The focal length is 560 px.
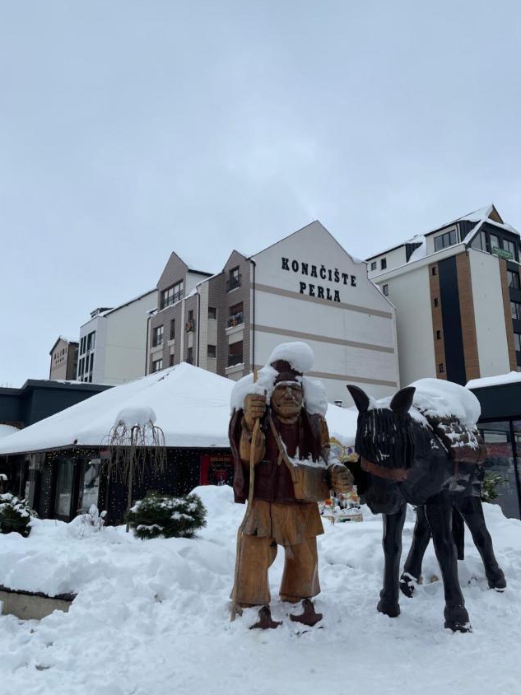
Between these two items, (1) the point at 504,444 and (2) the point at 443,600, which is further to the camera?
(1) the point at 504,444

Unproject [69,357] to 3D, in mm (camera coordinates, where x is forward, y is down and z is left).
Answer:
(56346, 1032, 19230)

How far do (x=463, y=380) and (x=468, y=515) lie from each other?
29.6 meters

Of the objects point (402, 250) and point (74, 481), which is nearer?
point (74, 481)

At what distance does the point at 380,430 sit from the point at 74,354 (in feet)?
182

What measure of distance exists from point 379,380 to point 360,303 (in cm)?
521

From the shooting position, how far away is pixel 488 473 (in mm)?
13887

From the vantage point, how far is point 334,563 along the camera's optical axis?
6711 mm

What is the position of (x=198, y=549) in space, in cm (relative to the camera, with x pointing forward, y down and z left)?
(642, 231, 71)

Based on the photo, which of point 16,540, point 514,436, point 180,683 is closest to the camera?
point 180,683

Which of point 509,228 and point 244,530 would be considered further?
point 509,228

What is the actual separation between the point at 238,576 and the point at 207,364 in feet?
96.8

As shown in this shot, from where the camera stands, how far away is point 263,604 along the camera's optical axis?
15.9 feet

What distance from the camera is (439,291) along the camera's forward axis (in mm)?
35919

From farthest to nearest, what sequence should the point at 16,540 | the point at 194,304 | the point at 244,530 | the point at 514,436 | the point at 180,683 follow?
1. the point at 194,304
2. the point at 514,436
3. the point at 16,540
4. the point at 244,530
5. the point at 180,683

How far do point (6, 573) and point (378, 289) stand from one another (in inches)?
1360

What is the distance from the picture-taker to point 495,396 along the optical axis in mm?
14360

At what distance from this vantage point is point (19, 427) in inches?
1223

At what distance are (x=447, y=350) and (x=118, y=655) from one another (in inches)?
1315

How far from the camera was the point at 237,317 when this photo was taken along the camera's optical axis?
34.1 meters

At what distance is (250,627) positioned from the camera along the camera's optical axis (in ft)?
15.3

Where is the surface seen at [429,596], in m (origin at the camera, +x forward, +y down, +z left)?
(5.76, 2.56, -1.73)

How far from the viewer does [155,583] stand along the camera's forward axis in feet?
17.9
